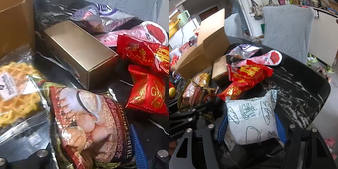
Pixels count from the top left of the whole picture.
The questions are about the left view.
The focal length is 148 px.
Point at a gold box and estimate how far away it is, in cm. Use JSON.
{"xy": [77, 54], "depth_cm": 15.7}
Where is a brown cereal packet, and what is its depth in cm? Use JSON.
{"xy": [87, 130], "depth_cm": 7.4}
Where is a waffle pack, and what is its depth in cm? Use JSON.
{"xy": [10, 92], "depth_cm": 13.1}
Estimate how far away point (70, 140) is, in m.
0.07
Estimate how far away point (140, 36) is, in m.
0.23
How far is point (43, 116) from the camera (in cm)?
14.3
